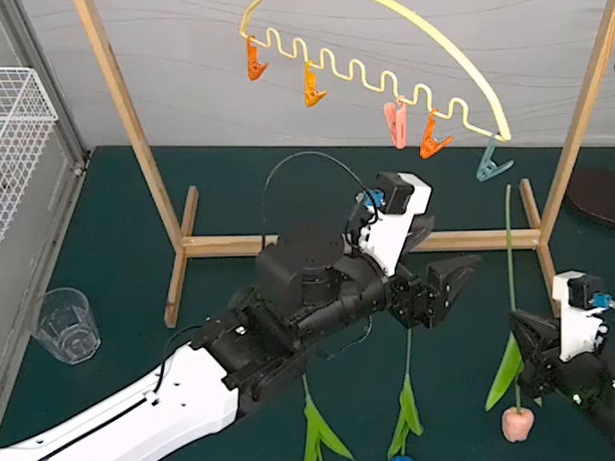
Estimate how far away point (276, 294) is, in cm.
53.1
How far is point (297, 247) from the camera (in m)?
0.546
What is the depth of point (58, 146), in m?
1.236
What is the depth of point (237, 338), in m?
0.556
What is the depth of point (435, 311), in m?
0.631
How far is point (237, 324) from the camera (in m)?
0.573
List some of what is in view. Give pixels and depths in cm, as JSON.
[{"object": "clear drinking glass", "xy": [65, 328], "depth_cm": 99.2}]
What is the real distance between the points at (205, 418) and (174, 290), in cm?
53.6
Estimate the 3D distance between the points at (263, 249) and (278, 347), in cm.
9.1
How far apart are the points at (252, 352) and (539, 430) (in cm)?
44.5
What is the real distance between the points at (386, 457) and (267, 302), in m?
0.417
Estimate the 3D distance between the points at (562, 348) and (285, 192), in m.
0.614
